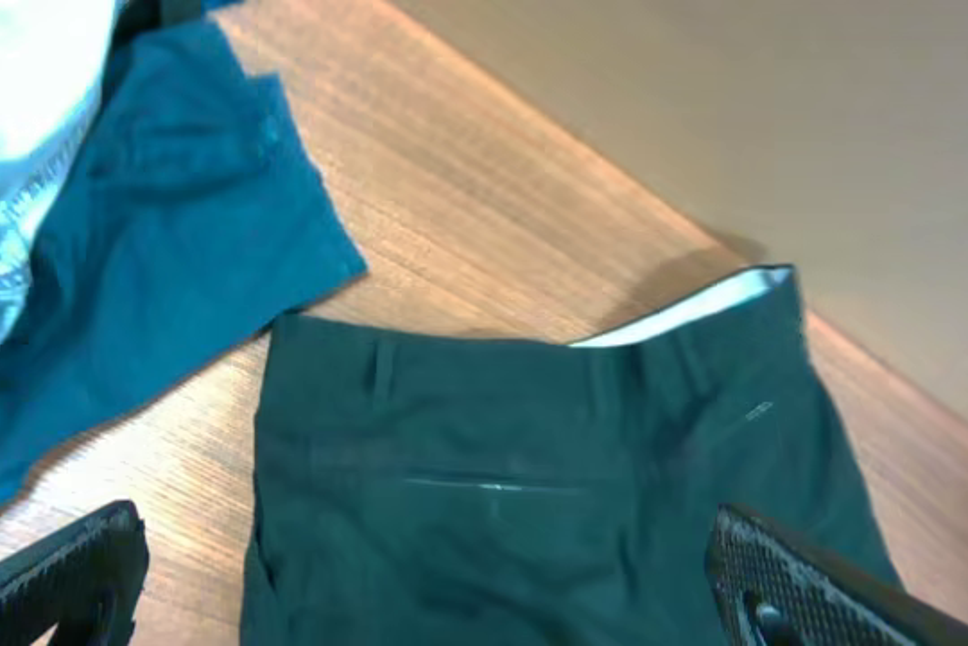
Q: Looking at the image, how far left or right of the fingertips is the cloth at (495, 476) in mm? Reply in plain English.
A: I need to move sideways to line up with the cloth at (495, 476), and the move is 40mm to the right.
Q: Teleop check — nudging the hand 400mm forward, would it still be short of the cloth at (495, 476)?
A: no
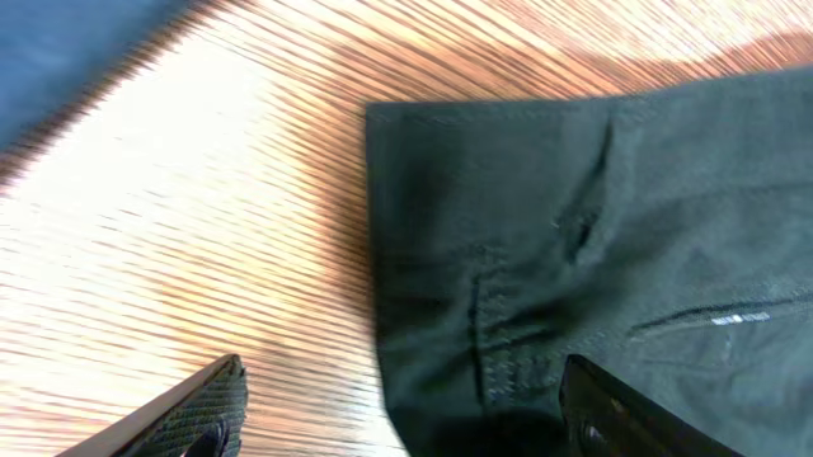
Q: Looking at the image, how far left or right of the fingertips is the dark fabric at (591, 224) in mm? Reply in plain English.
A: I need to move sideways to line up with the dark fabric at (591, 224), and the move is 55mm to the right.
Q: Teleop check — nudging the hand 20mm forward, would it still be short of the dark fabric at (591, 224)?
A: yes
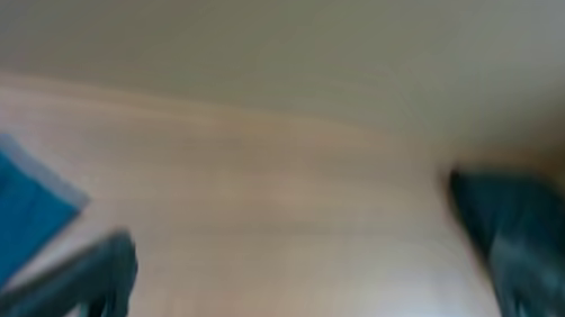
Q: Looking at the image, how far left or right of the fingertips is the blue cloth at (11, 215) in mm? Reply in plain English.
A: I need to move sideways to line up with the blue cloth at (11, 215), and the move is 325mm to the left.
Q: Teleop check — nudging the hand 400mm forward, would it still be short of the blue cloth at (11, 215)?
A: no
